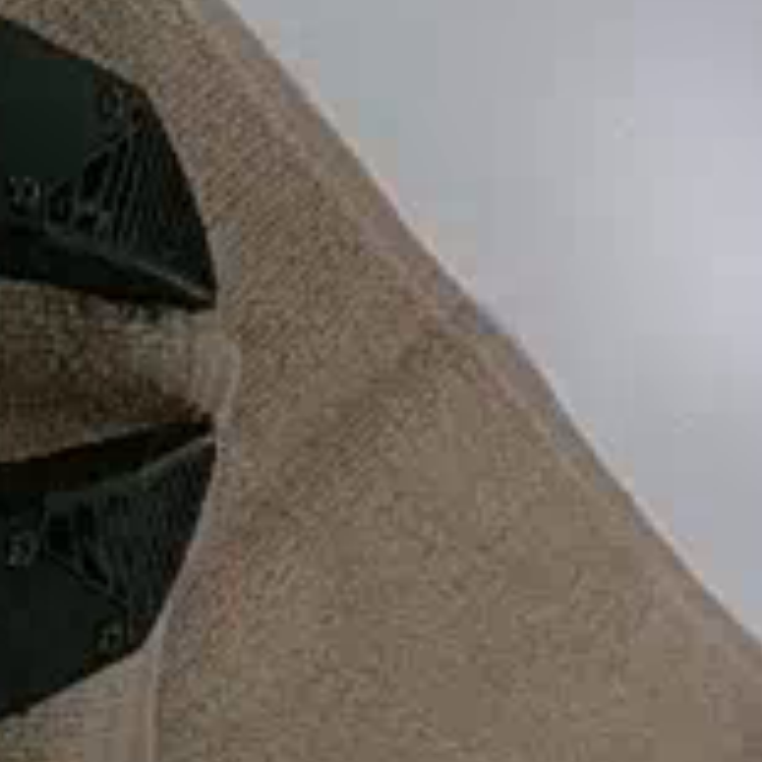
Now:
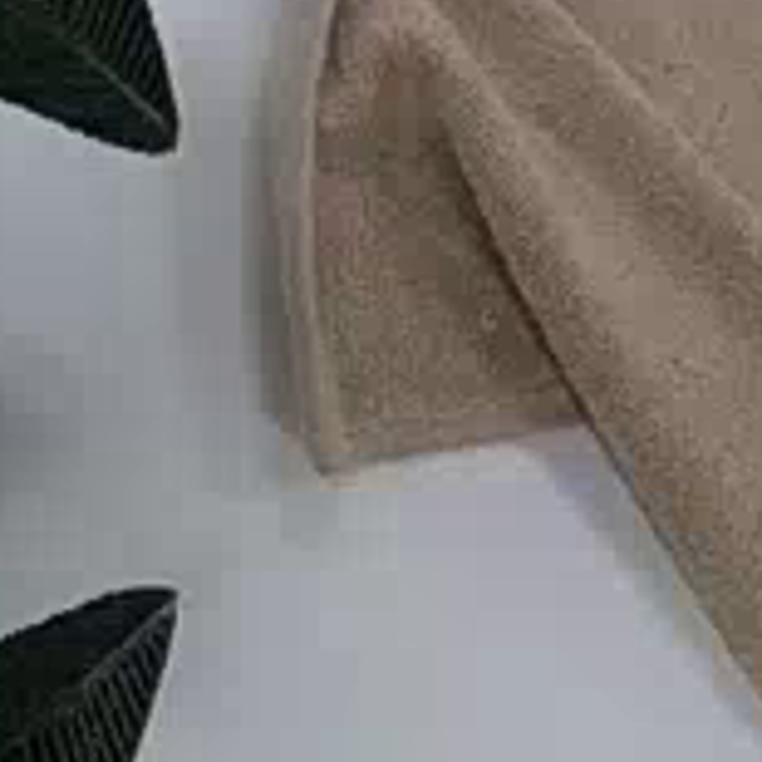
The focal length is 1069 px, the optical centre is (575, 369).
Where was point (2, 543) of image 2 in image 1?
out of view
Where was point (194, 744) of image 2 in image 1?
out of view
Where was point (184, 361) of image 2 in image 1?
out of view
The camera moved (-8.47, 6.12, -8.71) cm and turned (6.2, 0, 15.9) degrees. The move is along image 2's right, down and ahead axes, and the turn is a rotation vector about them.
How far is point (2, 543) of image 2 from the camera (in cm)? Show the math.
In image 1: out of view, so can't triangulate
Depth ≈ 19.9 cm
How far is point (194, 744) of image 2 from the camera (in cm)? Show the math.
In image 1: out of view, so can't triangulate
Depth ≈ 21.6 cm
